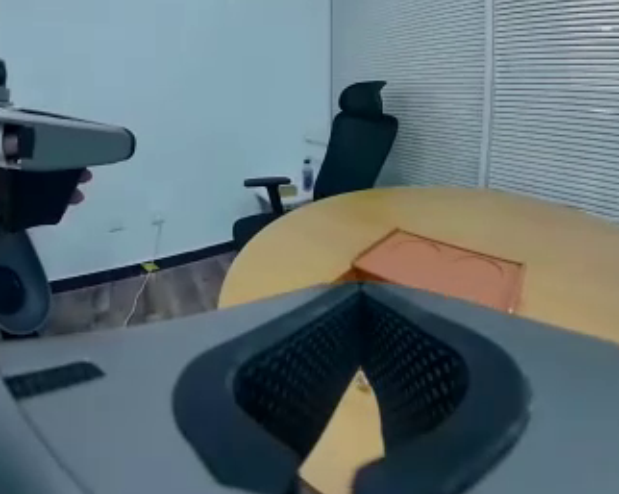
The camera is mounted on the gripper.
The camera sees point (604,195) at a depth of two feet.
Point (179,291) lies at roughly six feet from the camera.
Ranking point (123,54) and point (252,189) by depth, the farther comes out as point (252,189).
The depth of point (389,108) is four feet.
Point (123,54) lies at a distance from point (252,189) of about four feet.
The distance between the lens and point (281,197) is six feet.
